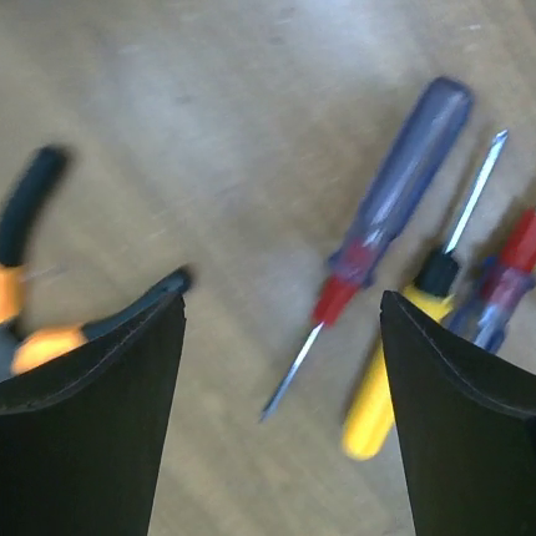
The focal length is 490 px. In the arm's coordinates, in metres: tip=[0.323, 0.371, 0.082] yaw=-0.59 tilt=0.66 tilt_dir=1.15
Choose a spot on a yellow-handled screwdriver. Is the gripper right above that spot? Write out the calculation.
Yellow-handled screwdriver: at (370, 418)
Going straight down, the gripper lands at: (304, 255)
Gap right in the picture ≈ 0.028 m
Gap up in the picture ≈ -0.068 m
Picture right, in the arm's axes = (cos(yaw), sin(yaw)) = (cos(-0.59), sin(-0.59)) = (0.831, -0.556)
Picture up, in the arm's axes = (-sin(yaw), cos(yaw)) = (0.556, 0.831)
Move = gap right · picture right + gap up · picture up = 0.028 · (0.831, -0.556) + (-0.068) · (0.556, 0.831) = (-0.015, -0.072) m
Goal = tip + move = (0.323, 0.371) + (-0.015, -0.072) = (0.308, 0.299) m
Length of the move = √((-0.015)² + (-0.072)²) = 0.074 m
Lined up (within 0.02 m)? 0.074 ≥ 0.02, so no
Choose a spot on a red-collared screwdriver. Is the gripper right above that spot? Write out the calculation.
Red-collared screwdriver: at (424, 142)
Going straight down, the gripper lands at: (304, 255)
Gap right in the picture ≈ 0.045 m
Gap up in the picture ≈ 0.046 m
Picture right, in the arm's axes = (cos(yaw), sin(yaw)) = (cos(-0.59), sin(-0.59)) = (0.831, -0.556)
Picture up, in the arm's axes = (-sin(yaw), cos(yaw)) = (0.556, 0.831)
Move = gap right · picture right + gap up · picture up = 0.045 · (0.831, -0.556) + 0.046 · (0.556, 0.831) = (0.063, 0.013) m
Goal = tip + move = (0.323, 0.371) + (0.063, 0.013) = (0.386, 0.384) m
Length of the move = √(0.063² + 0.013²) = 0.064 m
Lined up (within 0.02 m)? 0.064 ≥ 0.02, so no
